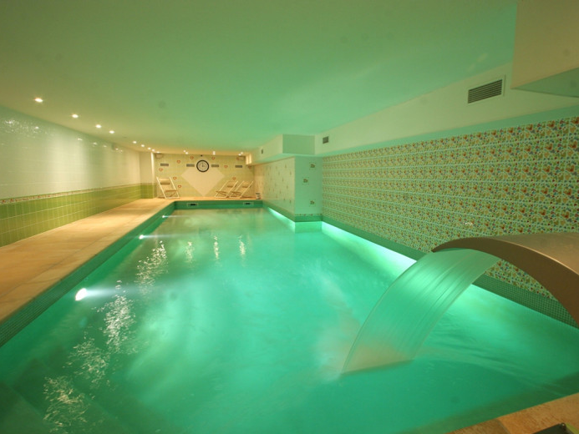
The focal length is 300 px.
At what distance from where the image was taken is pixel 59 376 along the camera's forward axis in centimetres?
225

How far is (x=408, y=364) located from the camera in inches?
93.2

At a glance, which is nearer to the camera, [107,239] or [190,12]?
[190,12]

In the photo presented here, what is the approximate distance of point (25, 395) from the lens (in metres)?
2.07

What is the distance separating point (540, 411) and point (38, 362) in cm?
337

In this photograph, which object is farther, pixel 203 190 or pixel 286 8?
pixel 203 190

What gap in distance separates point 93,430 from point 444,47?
3716 mm

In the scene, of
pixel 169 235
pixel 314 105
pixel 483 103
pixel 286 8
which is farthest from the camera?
pixel 169 235

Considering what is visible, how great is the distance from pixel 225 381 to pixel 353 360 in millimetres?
989

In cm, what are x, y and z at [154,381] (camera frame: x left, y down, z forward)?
(95, 117, 220)

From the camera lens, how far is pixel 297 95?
416 cm

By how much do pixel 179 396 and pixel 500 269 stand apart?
133 inches

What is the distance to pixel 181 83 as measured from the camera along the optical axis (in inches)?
145

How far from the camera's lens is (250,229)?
25.8 feet

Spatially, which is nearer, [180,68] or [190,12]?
[190,12]

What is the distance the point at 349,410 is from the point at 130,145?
37.2ft

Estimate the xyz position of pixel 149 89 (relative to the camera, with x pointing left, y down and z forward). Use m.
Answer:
(1.80, -1.64, 3.98)

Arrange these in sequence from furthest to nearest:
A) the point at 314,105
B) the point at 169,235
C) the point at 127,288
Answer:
the point at 169,235
the point at 314,105
the point at 127,288

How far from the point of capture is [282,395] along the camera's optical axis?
2.04 metres

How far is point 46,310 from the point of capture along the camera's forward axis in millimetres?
3123

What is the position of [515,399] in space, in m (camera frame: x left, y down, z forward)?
(-1.49, 1.20, 1.93)

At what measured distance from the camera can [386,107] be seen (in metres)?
4.72

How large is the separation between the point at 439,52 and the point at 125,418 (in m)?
3.65
